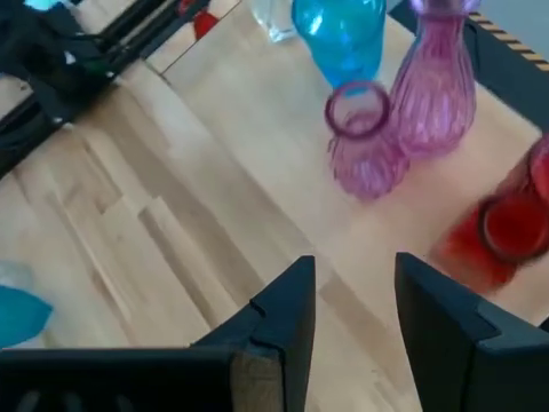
**Question:** Rotate this image 180 degrees: would the tall pink vase at column 434, row 90 then appear higher than the smaller pink vase at column 371, row 164?
**Answer:** no

**Question:** Which way should the smaller pink vase at column 371, row 164 slide to get closer to the centre of the photo, left or right?
**Answer:** left

